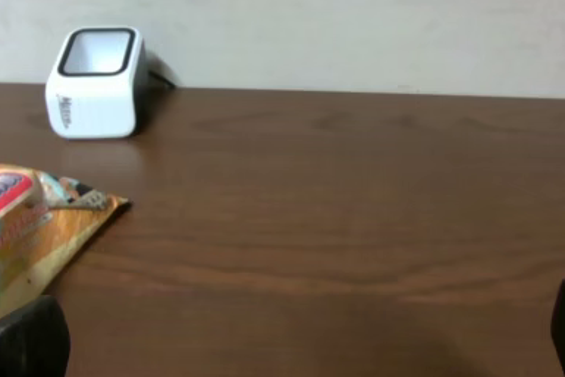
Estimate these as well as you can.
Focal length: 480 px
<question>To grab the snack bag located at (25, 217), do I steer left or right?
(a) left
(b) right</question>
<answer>a</answer>
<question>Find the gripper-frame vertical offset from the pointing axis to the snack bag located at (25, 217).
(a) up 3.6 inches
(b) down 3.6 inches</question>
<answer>b</answer>
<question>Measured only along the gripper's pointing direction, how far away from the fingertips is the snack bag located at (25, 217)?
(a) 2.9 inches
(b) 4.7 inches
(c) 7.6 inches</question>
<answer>c</answer>
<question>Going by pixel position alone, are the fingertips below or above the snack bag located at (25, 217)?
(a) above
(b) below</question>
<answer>b</answer>
